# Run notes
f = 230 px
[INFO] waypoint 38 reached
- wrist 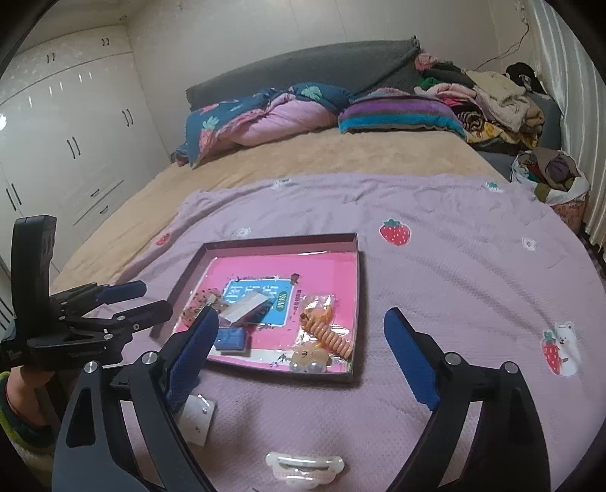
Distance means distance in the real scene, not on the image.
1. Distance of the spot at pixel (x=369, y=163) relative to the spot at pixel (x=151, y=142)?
About 107.7 in.
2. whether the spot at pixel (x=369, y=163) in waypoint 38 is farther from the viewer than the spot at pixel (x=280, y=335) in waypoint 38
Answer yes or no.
yes
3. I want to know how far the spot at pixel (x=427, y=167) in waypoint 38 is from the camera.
Estimated at 22.9 in.
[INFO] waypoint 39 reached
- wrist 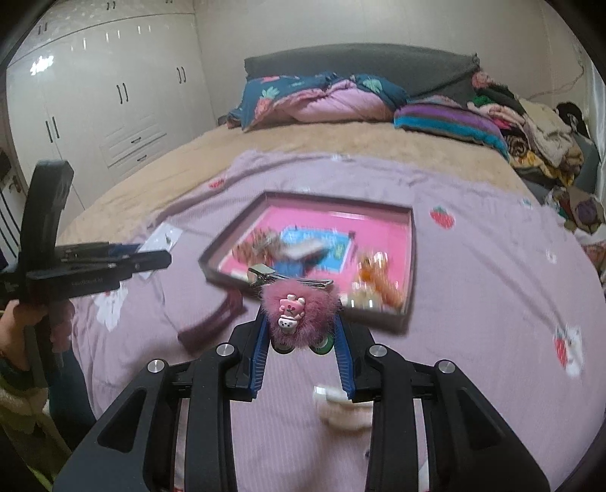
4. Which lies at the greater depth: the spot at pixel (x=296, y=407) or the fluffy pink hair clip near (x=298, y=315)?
Farther: the spot at pixel (x=296, y=407)
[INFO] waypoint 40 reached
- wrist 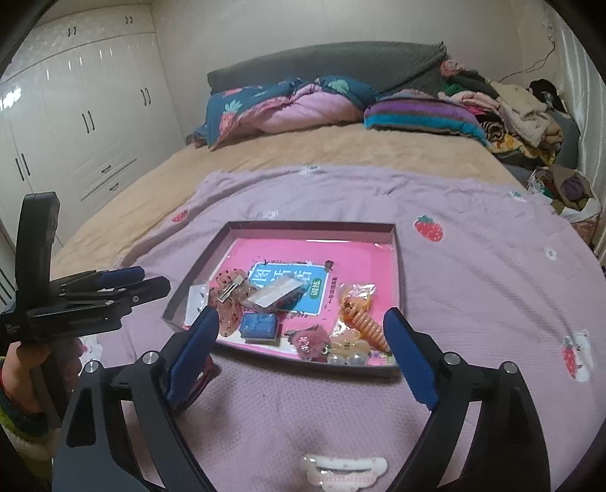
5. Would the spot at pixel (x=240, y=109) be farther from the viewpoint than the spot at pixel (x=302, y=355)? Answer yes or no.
yes
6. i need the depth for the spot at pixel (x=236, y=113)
Approximately 42.2 in.
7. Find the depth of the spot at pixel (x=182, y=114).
87.8 in from the camera.
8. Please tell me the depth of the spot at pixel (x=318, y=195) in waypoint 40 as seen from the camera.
It's 20.1 in away.
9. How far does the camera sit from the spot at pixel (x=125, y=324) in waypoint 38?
5.1 in, roughly.
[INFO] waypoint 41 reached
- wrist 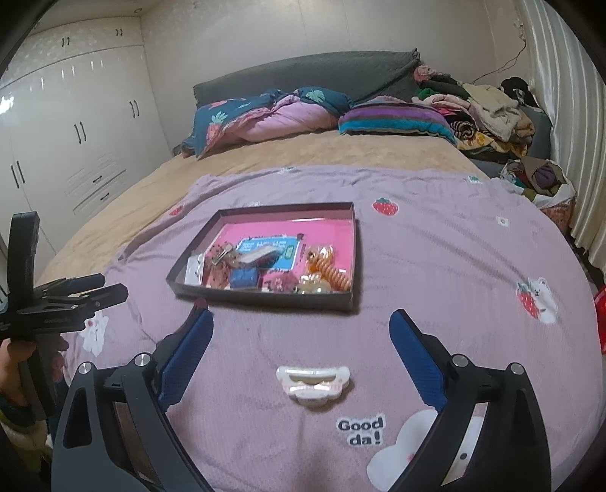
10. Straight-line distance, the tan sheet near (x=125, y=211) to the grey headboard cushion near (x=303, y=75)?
69.0 in or so.
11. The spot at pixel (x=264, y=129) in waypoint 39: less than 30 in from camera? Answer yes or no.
no
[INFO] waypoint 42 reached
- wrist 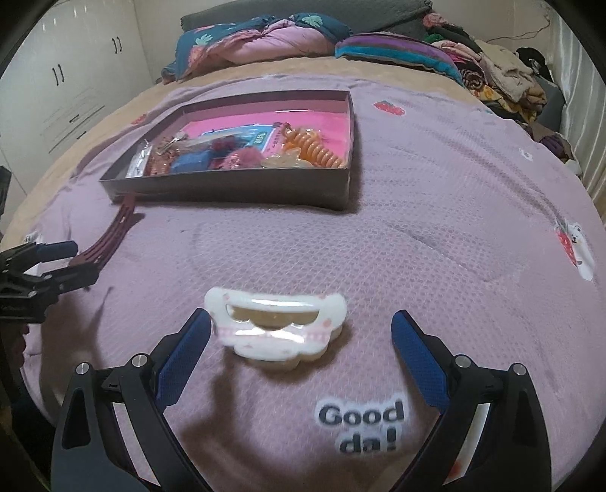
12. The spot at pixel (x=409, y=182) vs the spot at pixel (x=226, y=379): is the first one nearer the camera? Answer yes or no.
no
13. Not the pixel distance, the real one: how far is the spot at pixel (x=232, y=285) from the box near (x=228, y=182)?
Approximately 3.5 in.
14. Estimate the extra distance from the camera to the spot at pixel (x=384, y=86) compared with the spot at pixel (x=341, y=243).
Depth difference is 10.3 in.
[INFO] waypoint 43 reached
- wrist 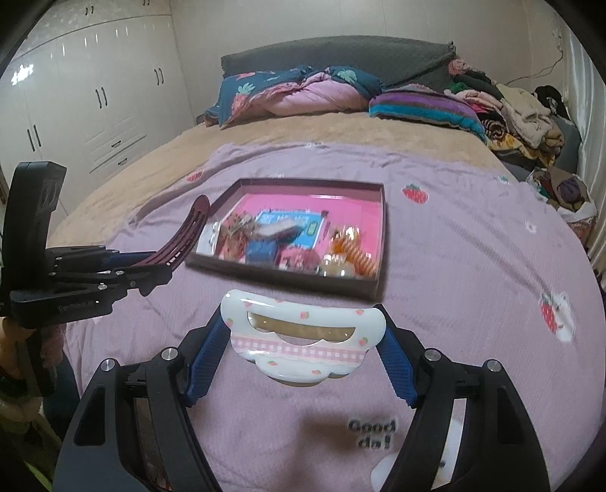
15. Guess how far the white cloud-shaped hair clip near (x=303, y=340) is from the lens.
I'd estimate 3.8 in.
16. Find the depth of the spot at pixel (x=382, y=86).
Roughly 42.3 in from the viewpoint.
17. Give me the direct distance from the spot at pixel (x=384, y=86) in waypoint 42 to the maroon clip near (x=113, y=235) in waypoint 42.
Close to 23.0 in.
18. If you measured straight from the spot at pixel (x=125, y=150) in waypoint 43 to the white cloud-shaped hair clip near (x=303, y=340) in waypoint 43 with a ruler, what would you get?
102.9 in or so.
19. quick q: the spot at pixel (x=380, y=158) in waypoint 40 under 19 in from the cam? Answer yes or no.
no
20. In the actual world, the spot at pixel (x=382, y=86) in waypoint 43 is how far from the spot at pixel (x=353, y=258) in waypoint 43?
The distance is about 52.0 in.
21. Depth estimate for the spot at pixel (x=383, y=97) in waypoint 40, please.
Roughly 41.1 in from the viewpoint.
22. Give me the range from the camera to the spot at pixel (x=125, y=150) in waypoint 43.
67.0 in or so.
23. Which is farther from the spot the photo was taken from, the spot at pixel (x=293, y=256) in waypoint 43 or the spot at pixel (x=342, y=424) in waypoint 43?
Probably the spot at pixel (x=293, y=256) in waypoint 43.
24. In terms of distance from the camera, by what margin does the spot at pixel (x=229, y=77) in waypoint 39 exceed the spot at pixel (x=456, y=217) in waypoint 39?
The spot at pixel (x=229, y=77) in waypoint 39 is 66.3 in farther back.
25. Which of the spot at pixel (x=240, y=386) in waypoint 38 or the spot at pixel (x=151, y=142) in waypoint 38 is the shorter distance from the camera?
The spot at pixel (x=240, y=386) in waypoint 38 is nearer the lens.
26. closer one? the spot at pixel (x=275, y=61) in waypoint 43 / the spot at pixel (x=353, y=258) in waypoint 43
That would be the spot at pixel (x=353, y=258) in waypoint 43.
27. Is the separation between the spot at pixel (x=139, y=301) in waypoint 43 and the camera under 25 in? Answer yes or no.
yes
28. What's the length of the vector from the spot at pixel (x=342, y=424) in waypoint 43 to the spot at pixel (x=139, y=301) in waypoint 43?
I get 13.1 in.
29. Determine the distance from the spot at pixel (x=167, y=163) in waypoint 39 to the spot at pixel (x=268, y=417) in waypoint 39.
Estimated: 49.7 in.
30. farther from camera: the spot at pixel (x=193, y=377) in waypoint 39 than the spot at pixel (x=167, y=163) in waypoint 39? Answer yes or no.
no
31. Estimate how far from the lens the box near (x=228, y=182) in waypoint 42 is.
The box near (x=228, y=182) in waypoint 42 sits about 7.2 in away.
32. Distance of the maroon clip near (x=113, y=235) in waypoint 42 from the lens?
Somewhere near 6.9 in.
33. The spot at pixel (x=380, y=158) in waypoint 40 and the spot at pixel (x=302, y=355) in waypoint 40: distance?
Roughly 25.3 in.
